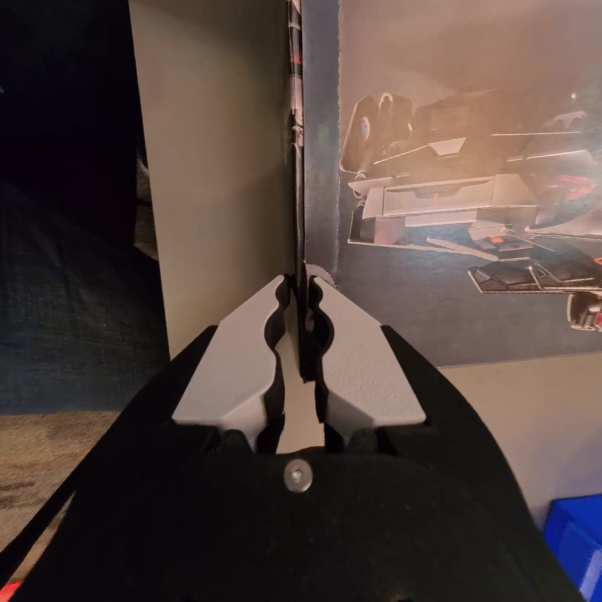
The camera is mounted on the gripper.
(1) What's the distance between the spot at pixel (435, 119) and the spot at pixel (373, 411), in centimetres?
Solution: Roughly 13.7 centimetres.
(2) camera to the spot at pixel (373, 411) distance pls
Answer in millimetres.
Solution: Roughly 65 millimetres.
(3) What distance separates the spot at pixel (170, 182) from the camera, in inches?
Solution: Roughly 6.5 inches.
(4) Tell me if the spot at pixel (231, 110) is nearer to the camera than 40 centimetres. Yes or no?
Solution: Yes.
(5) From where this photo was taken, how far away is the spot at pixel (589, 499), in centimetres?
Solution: Roughly 29.0 centimetres.
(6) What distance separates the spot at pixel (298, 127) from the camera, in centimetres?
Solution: Roughly 11.1 centimetres.
